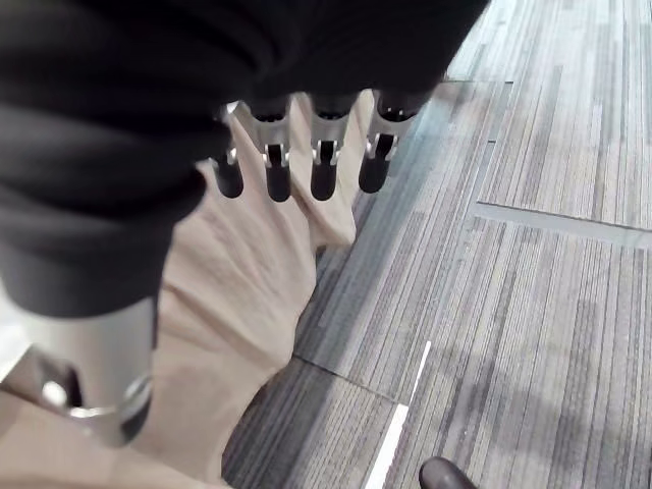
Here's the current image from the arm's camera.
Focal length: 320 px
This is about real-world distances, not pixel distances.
Input: How far is pixel (503, 266) to pixel (620, 409)? A rough figure will do. Don't use digits.
Output: twenty-nine centimetres
Input: Give me the range from the camera to pixel (378, 79). A rough figure will do. Don't use digits.
Output: eight centimetres
Input: Nearer to camera: pixel (418, 352), or pixel (356, 61)?
Output: pixel (356, 61)
Input: Judging from the image, how far is pixel (66, 386) from pixel (356, 61)? A rough figure will do. Don't use digits.
Output: nine centimetres
Input: Pixel (66, 386) — depth? A rough figure will do. Don't use digits.
Output: six centimetres
Input: distance pixel (418, 352) and pixel (263, 113)
A rough figure will do. Don't use digits.
Output: fifty-seven centimetres
